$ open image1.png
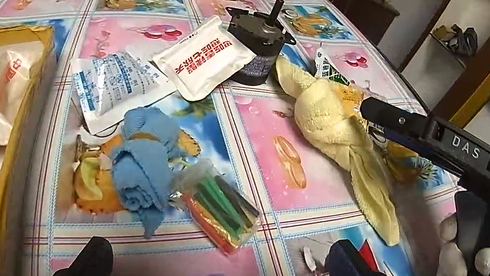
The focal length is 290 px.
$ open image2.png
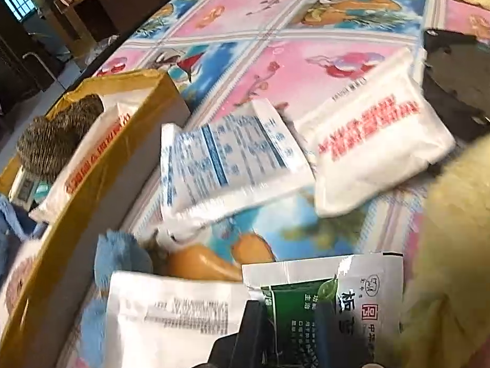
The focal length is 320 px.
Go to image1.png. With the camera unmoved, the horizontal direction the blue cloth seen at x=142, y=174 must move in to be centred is right.
